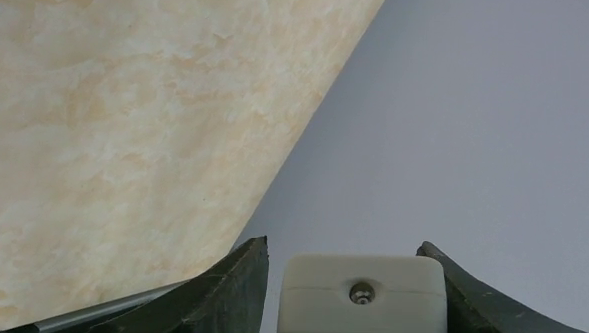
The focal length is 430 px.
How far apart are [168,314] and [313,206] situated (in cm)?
64.7

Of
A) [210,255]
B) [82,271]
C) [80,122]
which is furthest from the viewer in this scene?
[210,255]

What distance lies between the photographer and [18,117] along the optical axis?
28.4 cm

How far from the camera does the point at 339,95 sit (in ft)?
2.385

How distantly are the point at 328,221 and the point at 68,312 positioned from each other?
1.305 ft

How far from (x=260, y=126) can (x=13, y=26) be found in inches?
12.49

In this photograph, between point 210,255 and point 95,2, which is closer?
point 95,2

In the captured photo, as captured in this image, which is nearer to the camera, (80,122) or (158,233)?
(80,122)

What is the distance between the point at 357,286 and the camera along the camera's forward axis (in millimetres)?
91

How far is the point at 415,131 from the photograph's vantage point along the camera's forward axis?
26.77 inches

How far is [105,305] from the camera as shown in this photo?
0.480m

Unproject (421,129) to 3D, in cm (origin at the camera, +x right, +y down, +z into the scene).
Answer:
(20.3, -5.9, 67.7)

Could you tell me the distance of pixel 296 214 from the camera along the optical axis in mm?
735

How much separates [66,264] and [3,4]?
0.235 meters

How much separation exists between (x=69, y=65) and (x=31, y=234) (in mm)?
139

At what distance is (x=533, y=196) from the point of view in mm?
610

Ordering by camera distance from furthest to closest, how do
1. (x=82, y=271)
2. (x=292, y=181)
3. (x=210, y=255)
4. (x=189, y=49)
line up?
(x=292, y=181), (x=210, y=255), (x=82, y=271), (x=189, y=49)

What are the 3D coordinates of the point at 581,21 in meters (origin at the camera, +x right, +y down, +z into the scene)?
(0.425, -0.216, 0.611)

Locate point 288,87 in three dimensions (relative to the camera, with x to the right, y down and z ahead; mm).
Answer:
(-6, -98, 553)

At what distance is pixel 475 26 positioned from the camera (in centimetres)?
66.4

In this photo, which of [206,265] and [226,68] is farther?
[206,265]

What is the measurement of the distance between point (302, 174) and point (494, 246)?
32.8 centimetres

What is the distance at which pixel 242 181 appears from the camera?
599mm
